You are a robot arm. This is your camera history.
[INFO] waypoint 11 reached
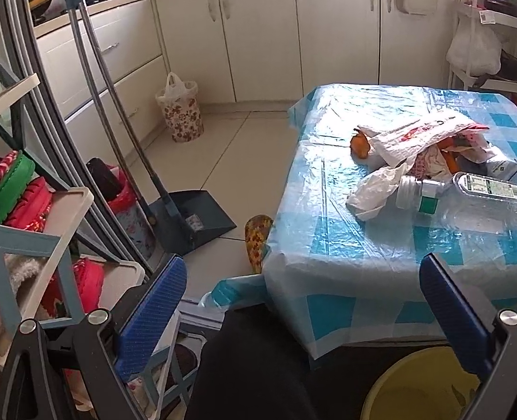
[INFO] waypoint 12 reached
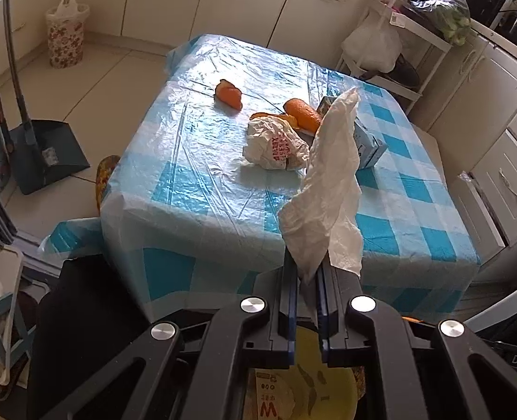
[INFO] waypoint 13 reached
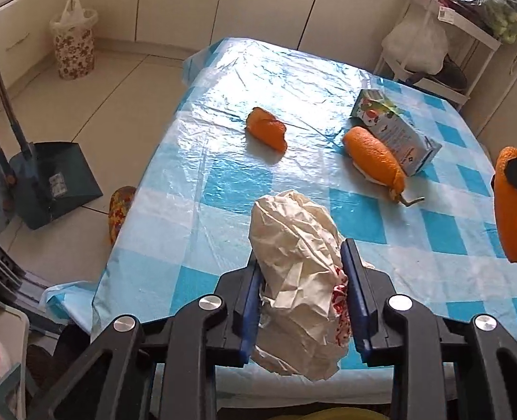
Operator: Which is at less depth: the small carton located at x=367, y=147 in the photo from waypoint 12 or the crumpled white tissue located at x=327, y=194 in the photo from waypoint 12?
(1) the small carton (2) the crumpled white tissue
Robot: 2
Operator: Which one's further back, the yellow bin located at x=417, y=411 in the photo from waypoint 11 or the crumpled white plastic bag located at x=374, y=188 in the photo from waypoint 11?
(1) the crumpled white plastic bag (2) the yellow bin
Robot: 2
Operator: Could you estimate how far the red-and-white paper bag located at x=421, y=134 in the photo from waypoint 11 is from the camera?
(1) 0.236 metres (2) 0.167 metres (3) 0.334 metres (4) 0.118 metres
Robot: 3
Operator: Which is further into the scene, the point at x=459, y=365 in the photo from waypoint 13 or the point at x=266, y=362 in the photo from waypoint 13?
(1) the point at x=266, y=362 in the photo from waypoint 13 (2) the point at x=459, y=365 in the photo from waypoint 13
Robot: 1
